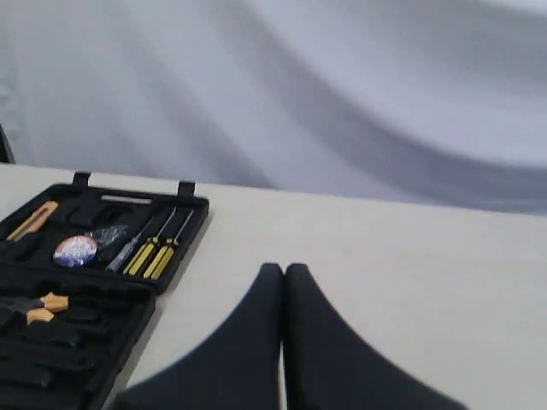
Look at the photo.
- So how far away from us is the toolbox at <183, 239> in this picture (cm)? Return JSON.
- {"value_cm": 58.7}
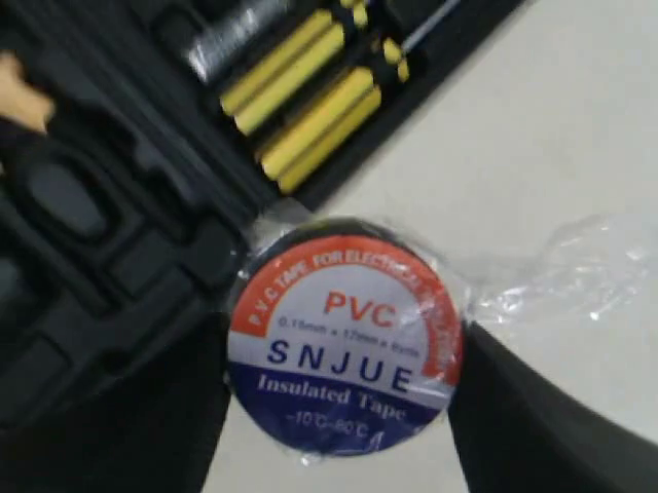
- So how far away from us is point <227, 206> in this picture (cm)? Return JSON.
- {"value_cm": 20.7}
